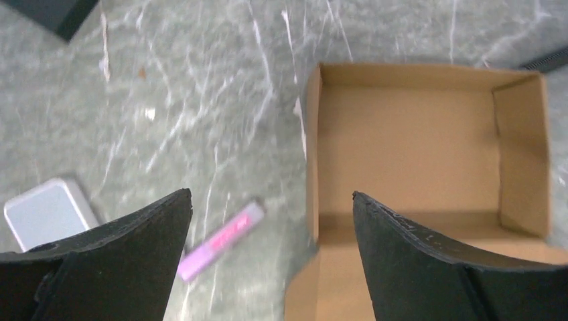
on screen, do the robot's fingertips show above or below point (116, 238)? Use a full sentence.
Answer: In the shot, the robot's fingertips are above point (116, 238).
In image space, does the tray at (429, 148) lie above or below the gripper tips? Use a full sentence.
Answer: In the shot, the tray at (429, 148) is above the gripper tips.
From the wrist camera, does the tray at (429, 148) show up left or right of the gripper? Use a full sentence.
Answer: Compared with the jaws, the tray at (429, 148) is off to the right.
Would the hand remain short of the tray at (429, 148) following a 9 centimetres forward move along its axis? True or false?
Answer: true
